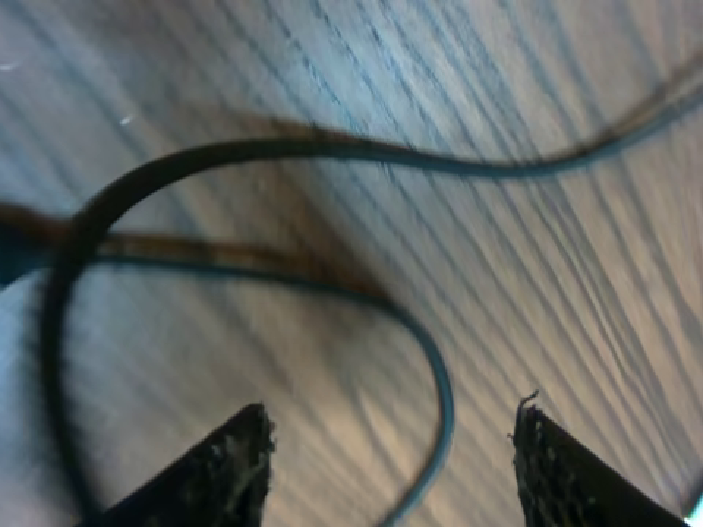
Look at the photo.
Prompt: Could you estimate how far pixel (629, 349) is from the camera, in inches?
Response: Roughly 6.6 inches.

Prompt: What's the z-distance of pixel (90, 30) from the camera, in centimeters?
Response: Roughly 9.2 centimeters.

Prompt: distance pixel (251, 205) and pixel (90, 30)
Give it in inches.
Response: Roughly 1.7 inches.

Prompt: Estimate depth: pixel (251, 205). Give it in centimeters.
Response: Roughly 11.2 centimeters.

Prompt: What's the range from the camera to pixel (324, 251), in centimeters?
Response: Roughly 12.1 centimeters.

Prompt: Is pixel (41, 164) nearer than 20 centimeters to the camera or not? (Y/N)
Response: Y.

